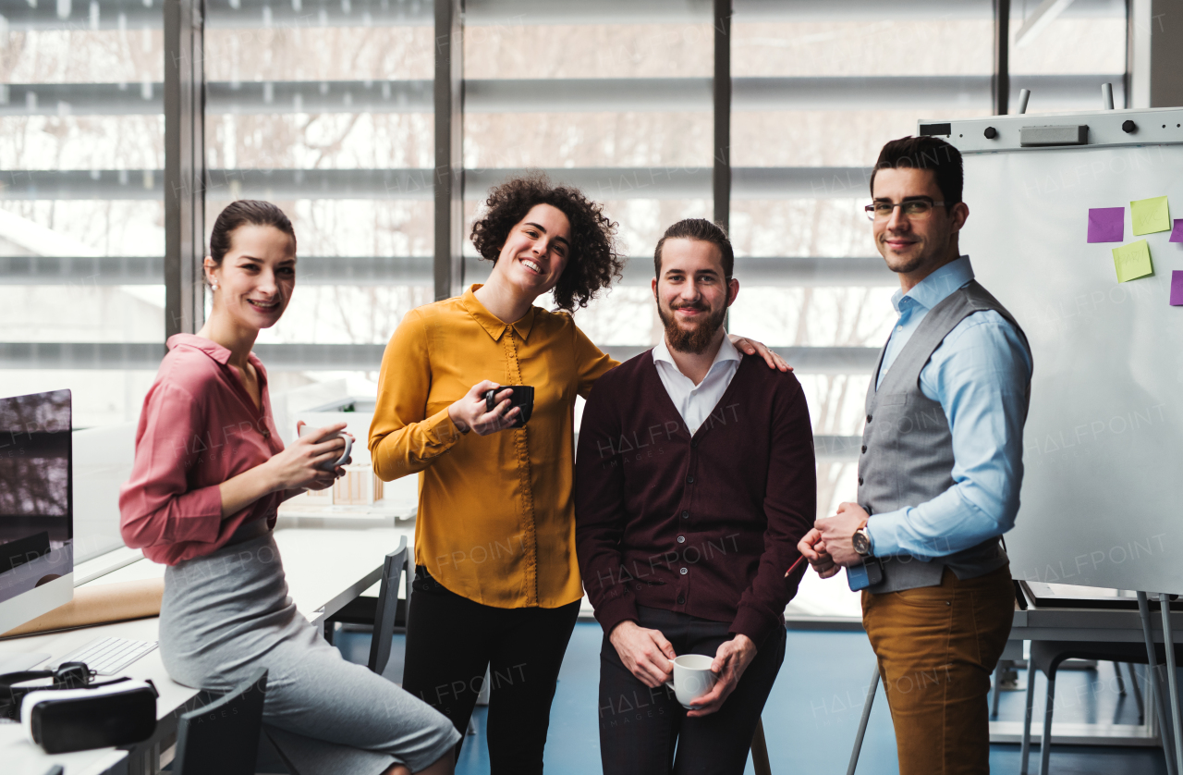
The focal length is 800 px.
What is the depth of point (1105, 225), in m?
2.236
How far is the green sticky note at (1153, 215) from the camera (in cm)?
219.5
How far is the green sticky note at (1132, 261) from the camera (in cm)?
219.7
